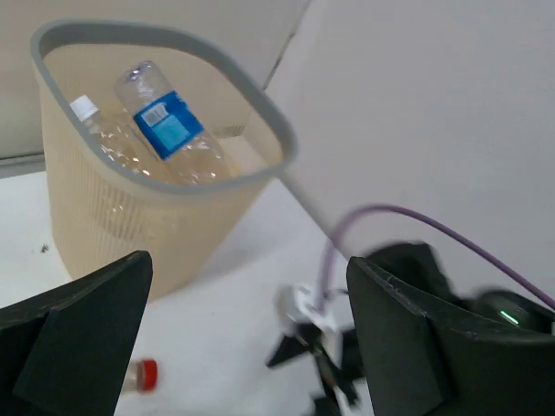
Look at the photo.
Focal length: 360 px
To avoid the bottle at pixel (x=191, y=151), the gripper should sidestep right.
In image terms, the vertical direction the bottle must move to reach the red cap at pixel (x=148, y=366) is down.
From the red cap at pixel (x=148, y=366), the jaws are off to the right as seen in the photo.
